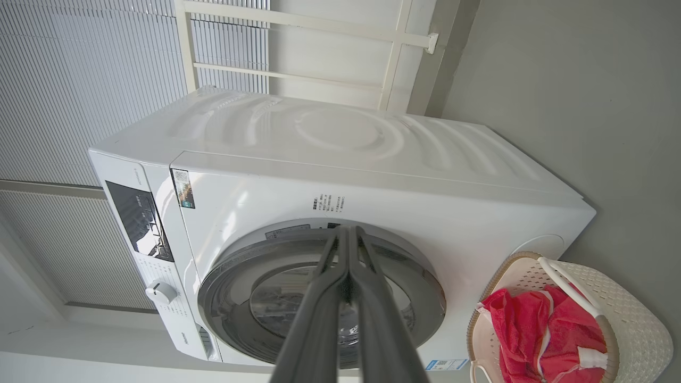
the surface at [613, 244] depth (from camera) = 40 cm
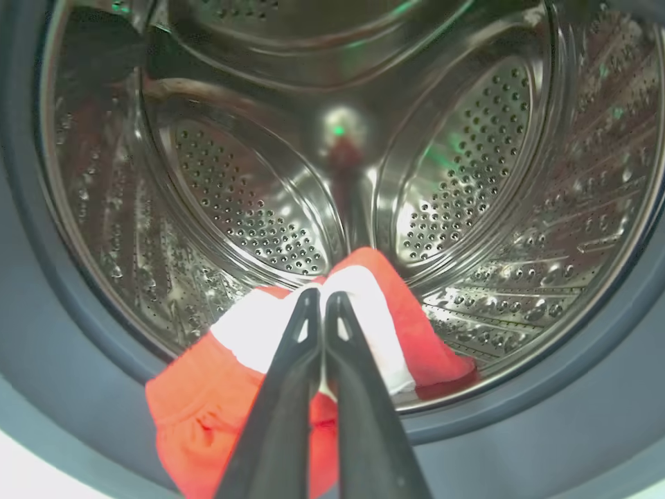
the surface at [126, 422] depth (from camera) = 17 cm
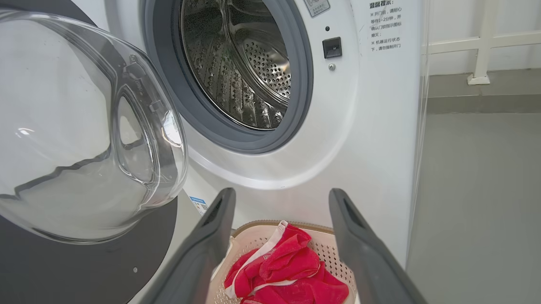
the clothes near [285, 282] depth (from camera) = 43 cm
